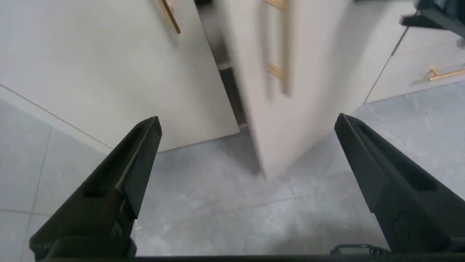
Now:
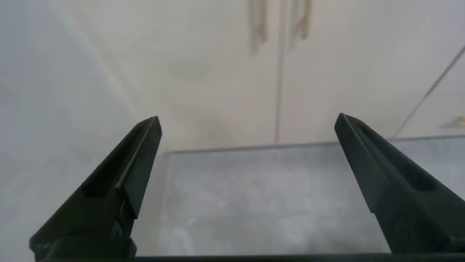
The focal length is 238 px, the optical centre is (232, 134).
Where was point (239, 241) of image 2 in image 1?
[218, 239]
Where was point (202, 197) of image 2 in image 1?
[174, 200]
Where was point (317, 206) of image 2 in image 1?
[294, 189]
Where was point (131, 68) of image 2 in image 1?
[36, 89]
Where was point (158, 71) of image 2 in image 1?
[70, 87]
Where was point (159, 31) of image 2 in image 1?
[44, 43]
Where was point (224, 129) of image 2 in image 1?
[177, 130]
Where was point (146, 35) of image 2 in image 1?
[30, 50]
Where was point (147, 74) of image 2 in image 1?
[59, 92]
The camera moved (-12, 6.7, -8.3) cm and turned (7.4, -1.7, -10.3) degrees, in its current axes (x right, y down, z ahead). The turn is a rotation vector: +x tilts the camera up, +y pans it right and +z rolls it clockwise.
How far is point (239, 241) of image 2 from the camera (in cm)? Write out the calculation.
In image 1: (218, 239)
Lens distortion: small
Corrected for the turn = (218, 239) rotated by (-7.4, 1.7, 10.3) degrees = (202, 274)
Parallax in x = 202 - 239 = -37 px
Pixels from centre = 202 - 232 = -30 px
Depth = (focal length * move right - pixels from centre * move ahead) / parallax = (238 * (-12) - (-30) * (-8.3)) / (-37) = (-2856 - 249) / (-37) = -3105 / (-37) = 83.9 cm
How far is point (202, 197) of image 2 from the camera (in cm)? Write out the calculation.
In image 1: (174, 200)
Lens distortion: small
Corrected for the turn = (174, 200) rotated by (-7.4, 1.7, 10.3) degrees = (165, 222)
Parallax in x = 165 - 202 = -37 px
Pixels from centre = 165 - 232 = -67 px
Depth = (focal length * move right - pixels from centre * move ahead) / parallax = (238 * (-12) - (-67) * (-8.3)) / (-37) = (-2856 - 556.1) / (-37) = -3412.1 / (-37) = 92.2 cm
